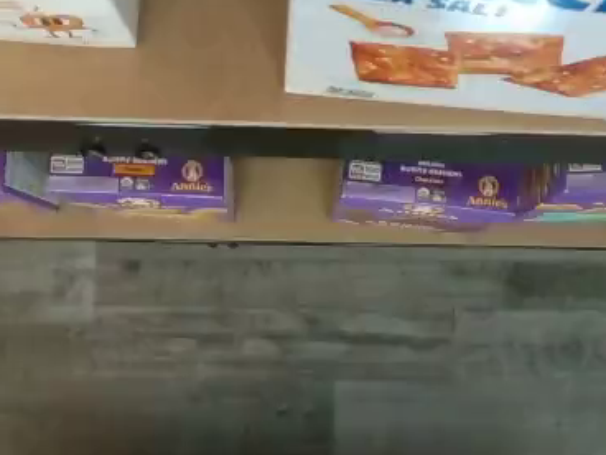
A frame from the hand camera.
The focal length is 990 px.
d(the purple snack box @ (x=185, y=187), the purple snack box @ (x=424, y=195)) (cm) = 18.5
